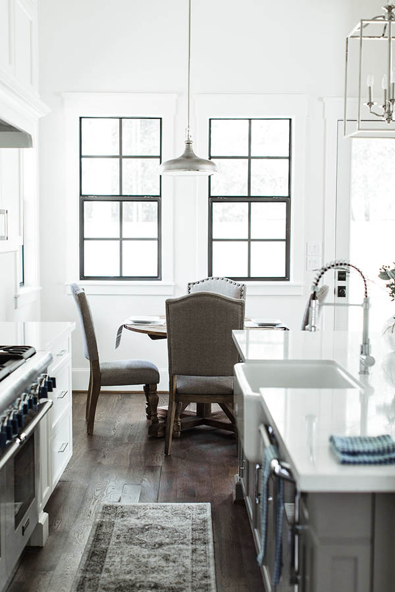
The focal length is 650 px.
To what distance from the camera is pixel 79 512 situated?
3.18 metres

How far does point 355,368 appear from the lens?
2.37 metres

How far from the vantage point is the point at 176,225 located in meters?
5.81

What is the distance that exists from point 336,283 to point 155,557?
3.59 m

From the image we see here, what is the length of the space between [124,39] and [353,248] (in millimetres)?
2732

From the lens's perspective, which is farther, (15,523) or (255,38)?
(255,38)

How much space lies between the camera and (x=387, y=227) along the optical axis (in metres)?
5.69

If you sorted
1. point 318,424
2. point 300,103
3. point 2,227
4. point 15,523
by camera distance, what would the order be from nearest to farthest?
point 318,424
point 15,523
point 2,227
point 300,103

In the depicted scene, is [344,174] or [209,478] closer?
[209,478]

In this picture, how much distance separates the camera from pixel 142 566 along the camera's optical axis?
104 inches

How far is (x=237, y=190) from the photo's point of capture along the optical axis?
19.1ft

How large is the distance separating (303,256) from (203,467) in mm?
2520

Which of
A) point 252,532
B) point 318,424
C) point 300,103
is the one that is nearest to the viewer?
point 318,424

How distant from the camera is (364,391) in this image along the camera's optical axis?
199cm

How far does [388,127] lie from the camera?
5.59m

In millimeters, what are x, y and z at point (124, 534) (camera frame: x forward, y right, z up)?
(2926, -330, -1082)

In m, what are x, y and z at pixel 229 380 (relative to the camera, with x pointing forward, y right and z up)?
(4.05, 0.20, -0.53)

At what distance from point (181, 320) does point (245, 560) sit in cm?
159

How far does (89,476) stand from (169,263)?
2.54 meters

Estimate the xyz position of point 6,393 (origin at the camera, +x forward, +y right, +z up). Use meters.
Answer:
(2.11, -0.63, -0.32)

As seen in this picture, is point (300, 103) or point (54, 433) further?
point (300, 103)

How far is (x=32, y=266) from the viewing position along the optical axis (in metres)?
5.54

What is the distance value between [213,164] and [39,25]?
2.44 meters
